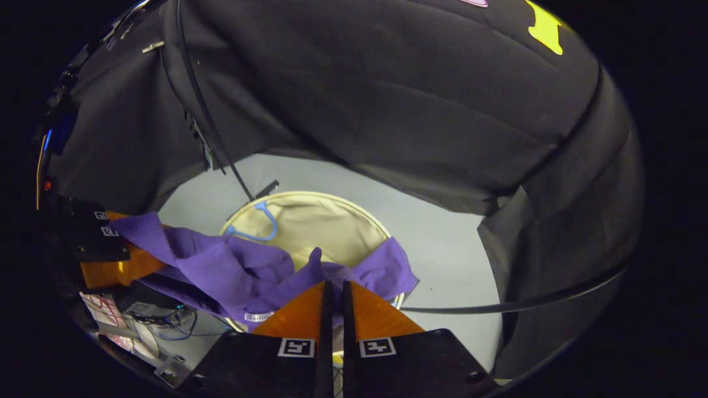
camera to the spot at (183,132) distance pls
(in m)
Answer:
0.766 m
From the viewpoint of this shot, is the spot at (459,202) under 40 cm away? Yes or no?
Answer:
no
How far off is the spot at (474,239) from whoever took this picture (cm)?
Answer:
93.4 cm
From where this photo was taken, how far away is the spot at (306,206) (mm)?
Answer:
469 mm
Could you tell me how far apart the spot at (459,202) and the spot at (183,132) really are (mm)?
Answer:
1509 mm
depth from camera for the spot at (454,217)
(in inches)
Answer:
39.0 in
